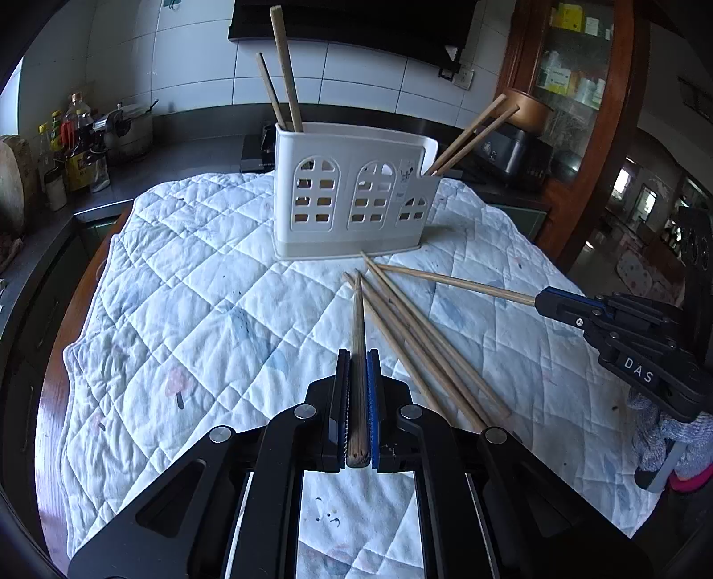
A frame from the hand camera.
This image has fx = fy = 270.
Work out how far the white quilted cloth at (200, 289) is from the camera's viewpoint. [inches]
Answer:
around 9.7 inches
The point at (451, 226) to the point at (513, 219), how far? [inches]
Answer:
around 23.1 inches
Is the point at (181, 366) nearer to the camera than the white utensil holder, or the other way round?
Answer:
the point at (181, 366)
